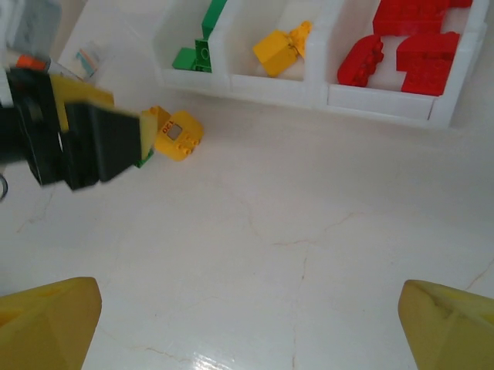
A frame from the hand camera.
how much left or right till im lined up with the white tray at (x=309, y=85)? 0.059 m right
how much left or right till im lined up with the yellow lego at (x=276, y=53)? 0.032 m right
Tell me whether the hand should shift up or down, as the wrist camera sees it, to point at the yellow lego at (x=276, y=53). up
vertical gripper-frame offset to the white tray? 0.027 m up
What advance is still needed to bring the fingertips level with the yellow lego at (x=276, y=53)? 0.313 m
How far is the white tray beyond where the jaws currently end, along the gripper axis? 0.240 m
